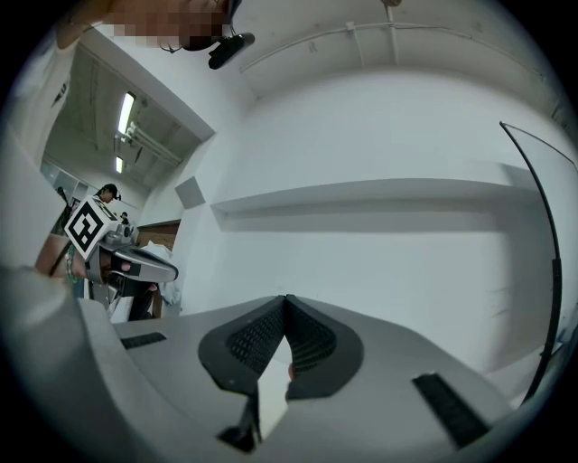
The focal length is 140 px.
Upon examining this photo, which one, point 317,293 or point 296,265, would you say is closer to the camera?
point 317,293

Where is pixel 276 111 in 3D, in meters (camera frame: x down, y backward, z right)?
(-1.053, -1.015, -0.118)

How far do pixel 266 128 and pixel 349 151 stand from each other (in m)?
0.755

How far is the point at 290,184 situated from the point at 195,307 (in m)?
0.983

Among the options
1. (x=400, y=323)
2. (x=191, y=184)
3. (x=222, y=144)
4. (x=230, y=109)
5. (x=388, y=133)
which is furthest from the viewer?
(x=230, y=109)

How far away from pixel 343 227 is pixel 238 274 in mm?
651

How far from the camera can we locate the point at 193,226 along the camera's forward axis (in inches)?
33.32

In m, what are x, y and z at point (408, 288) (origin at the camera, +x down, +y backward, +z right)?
(0.231, -0.399, 0.455)

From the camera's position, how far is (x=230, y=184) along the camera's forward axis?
847 mm

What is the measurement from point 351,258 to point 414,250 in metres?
0.262

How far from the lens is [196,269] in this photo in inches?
30.83

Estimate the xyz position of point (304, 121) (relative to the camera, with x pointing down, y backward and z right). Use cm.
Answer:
(-69.9, -76.3, 9.8)

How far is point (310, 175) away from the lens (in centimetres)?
57.7

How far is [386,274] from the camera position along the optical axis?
1.501ft

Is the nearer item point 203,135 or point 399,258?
point 399,258

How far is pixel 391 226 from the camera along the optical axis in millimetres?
503

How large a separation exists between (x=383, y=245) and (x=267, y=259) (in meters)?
0.563

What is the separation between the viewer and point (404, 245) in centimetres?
45.6

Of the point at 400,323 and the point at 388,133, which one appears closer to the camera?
the point at 400,323

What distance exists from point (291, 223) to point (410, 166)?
0.601m

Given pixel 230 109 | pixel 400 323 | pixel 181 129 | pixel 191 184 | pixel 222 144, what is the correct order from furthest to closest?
pixel 181 129 → pixel 230 109 → pixel 222 144 → pixel 191 184 → pixel 400 323

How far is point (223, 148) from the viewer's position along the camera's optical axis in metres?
0.976

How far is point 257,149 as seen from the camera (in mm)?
864
